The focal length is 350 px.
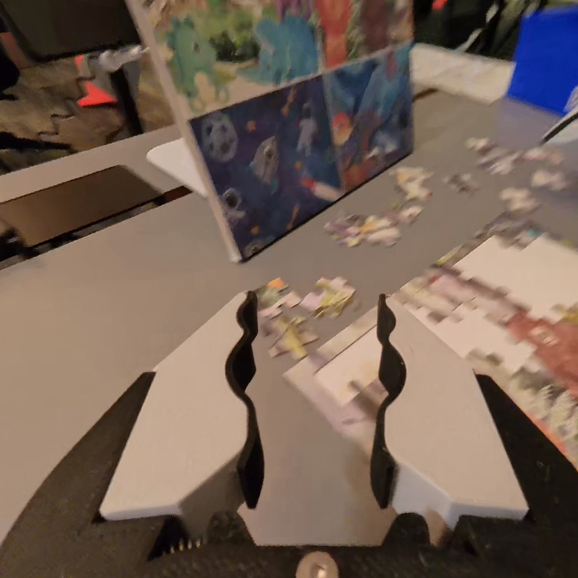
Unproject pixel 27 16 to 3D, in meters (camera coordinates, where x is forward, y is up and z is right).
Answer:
(0.230, 0.144, -0.139)

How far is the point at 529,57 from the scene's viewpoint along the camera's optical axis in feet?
1.841

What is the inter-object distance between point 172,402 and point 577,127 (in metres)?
0.422

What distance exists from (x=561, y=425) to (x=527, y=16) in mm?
624

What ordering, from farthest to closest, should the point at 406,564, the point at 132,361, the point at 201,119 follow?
the point at 201,119 → the point at 132,361 → the point at 406,564

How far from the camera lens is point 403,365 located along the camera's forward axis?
9.2cm

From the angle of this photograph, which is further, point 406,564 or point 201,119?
point 201,119

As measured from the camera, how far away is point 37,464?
201 mm

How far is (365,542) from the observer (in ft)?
0.518

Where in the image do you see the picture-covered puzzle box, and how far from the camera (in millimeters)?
(290,148), 333 millimeters

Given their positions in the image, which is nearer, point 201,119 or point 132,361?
point 132,361

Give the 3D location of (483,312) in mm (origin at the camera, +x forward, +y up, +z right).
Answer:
(265, -20, 155)

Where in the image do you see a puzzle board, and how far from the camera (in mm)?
[509, 272], 298 mm

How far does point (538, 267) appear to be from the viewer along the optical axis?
11.81 inches

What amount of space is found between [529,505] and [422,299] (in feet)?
0.776

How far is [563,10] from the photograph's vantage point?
0.577 m

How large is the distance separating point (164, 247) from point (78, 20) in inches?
6.18

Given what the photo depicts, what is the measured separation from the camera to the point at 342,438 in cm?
19.9

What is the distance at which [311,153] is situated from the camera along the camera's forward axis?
0.352 metres
